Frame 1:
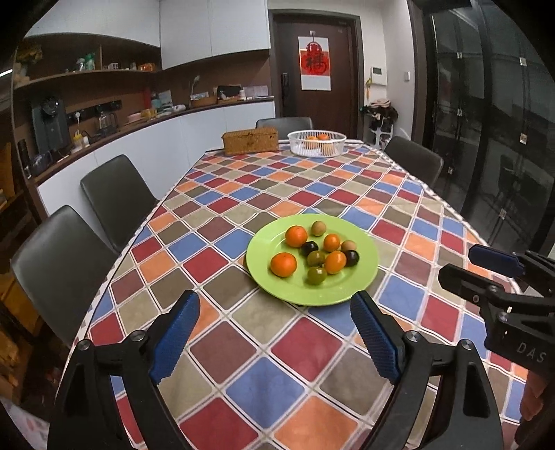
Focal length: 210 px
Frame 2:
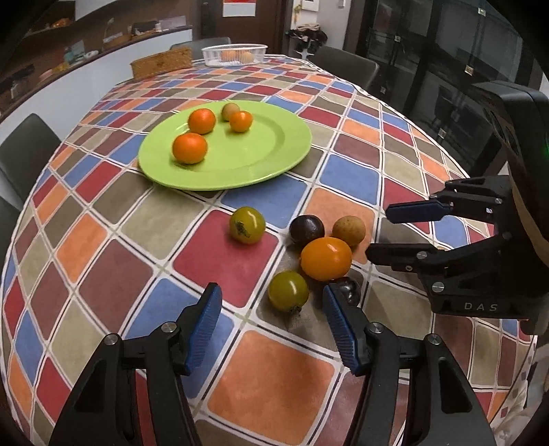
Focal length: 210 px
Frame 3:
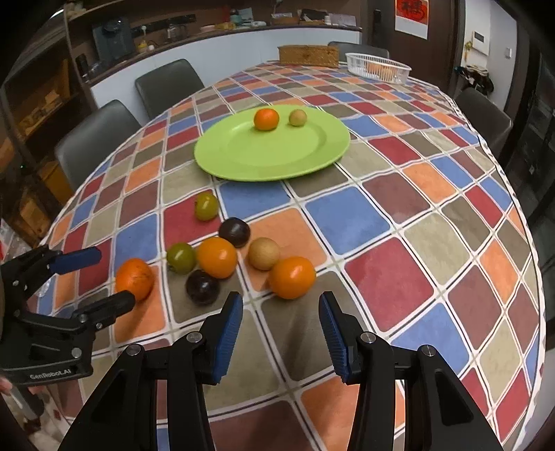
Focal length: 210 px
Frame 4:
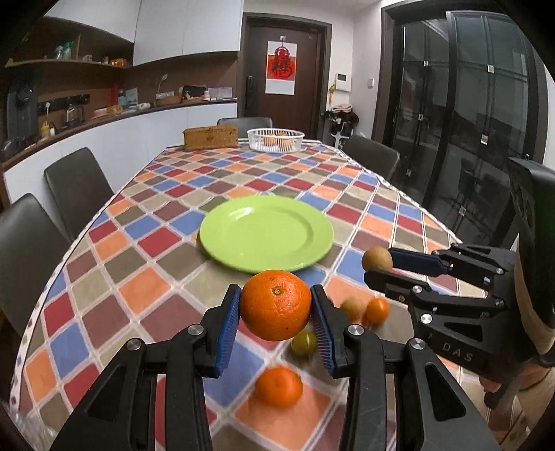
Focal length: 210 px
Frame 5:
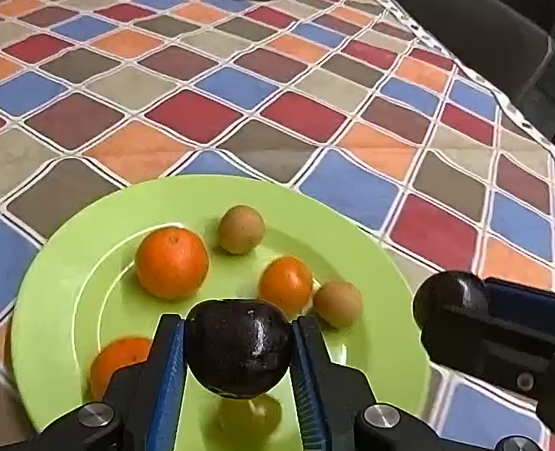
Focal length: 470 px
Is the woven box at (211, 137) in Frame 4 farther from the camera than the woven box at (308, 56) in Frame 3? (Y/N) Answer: Y.
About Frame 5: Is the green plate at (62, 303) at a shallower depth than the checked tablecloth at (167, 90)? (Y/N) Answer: Y.
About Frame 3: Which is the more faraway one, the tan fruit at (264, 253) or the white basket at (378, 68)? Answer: The white basket.
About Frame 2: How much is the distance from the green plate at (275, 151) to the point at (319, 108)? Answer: 21.0 centimetres.
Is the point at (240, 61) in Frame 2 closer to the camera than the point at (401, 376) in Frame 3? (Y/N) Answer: N.
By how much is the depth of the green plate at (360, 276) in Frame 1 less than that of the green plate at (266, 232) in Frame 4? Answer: 6.2 centimetres.
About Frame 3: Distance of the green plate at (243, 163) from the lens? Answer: 26.1 centimetres.
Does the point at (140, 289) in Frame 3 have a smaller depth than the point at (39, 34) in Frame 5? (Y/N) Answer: Y.
